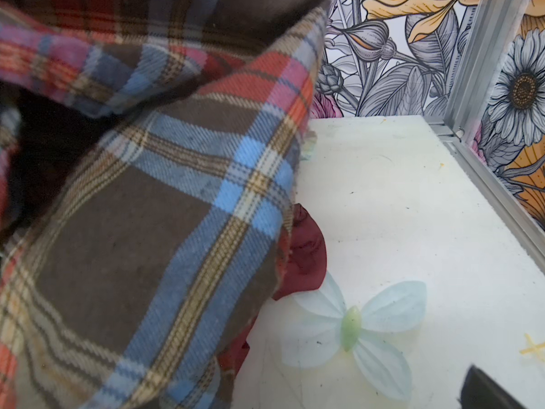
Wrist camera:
In this image, the plaid shirt @ column 100, row 64 sits on the gripper's left.
The axial distance from the jaws to the plaid shirt @ column 100, row 64 is 2.9cm.
For the arm to point straight at the plaid shirt @ column 100, row 64, its up/down shift in the gripper's own frame is 8.3cm up.
